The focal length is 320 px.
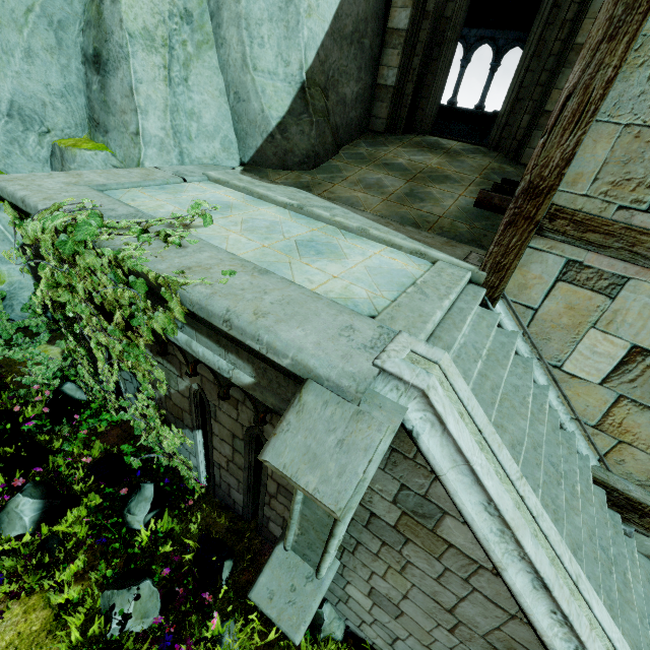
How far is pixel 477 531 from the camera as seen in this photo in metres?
2.14

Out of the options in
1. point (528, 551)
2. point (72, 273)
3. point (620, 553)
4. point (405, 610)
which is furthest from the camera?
point (620, 553)

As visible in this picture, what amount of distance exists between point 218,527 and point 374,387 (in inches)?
165

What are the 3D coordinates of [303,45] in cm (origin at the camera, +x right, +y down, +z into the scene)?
(-37, -478, 555)

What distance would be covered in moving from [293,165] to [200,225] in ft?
10.3

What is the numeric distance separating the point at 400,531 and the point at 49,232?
4.11 metres

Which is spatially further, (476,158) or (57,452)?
(476,158)

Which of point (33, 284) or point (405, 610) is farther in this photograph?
point (33, 284)

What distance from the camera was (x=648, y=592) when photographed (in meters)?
3.76

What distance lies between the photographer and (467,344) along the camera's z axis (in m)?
3.30

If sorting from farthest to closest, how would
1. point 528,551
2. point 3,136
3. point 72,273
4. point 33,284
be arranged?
1. point 33,284
2. point 3,136
3. point 72,273
4. point 528,551

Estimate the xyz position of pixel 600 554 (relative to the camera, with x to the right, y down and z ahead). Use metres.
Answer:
(2.86, 2.38, 3.37)

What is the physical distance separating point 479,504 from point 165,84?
7173 mm

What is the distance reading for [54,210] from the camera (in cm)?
315

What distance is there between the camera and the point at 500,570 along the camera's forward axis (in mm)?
2172

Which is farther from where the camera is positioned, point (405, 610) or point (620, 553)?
point (620, 553)

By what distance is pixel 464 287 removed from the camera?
385 cm

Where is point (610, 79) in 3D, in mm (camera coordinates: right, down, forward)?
(2392, -2052, 2719)

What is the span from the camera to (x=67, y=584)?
146 inches

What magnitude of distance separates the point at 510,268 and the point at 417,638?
12.7 feet

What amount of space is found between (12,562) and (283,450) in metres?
4.18

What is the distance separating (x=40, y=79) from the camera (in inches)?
222

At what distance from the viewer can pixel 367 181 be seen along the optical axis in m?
6.08
